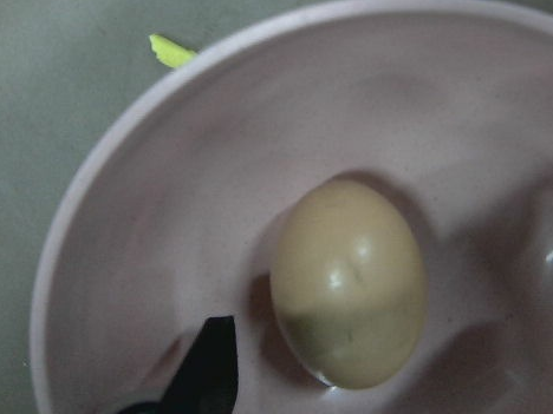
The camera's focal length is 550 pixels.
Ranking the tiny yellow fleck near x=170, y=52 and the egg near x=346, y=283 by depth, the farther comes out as the tiny yellow fleck.
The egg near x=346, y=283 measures four centimetres across.
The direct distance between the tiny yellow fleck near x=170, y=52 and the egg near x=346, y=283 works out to nine centimetres.
